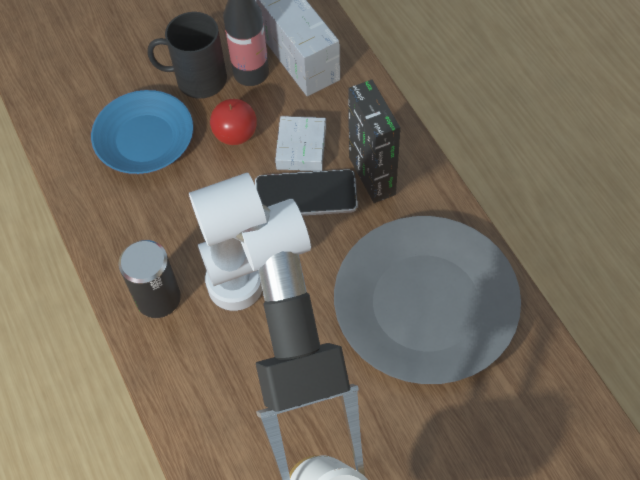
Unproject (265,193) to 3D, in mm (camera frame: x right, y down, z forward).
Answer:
(-84, -71, 1468)

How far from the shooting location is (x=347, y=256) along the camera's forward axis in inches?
54.83

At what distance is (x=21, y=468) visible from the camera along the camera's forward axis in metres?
2.003

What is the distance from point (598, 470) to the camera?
125.3 centimetres

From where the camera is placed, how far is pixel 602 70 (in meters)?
2.461

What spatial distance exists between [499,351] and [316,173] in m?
0.397

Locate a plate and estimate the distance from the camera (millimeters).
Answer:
(427,300), 1376 millimeters

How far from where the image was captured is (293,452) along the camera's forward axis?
1278mm

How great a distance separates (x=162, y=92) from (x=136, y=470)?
33.63 inches

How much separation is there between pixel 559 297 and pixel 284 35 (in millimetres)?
984

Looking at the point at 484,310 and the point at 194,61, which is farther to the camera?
the point at 194,61

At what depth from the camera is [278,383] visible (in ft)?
3.385

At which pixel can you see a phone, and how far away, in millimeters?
[311,191], 1467 millimeters

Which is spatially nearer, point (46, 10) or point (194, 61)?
point (194, 61)

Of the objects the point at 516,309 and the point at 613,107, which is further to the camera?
the point at 613,107

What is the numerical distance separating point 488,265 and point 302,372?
449 millimetres

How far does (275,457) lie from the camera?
105.1cm

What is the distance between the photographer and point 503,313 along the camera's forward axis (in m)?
1.349

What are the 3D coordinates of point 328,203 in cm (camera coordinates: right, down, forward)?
(1.3, -5.6, 145.6)
